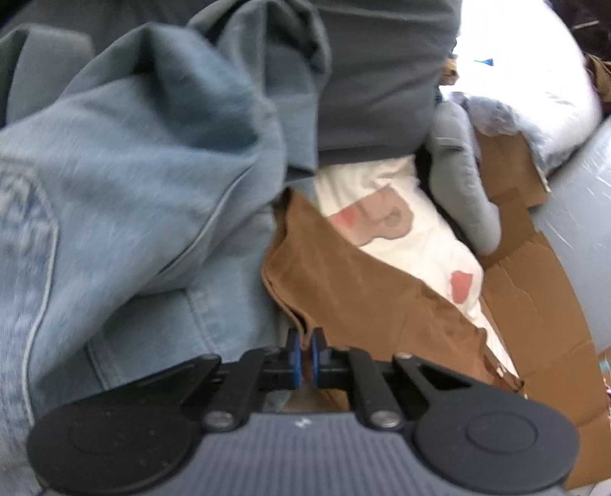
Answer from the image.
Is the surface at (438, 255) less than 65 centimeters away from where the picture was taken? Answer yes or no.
yes
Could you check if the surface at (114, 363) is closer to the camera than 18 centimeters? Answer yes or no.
yes
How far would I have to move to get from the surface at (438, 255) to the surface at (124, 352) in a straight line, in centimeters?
37.7 centimeters
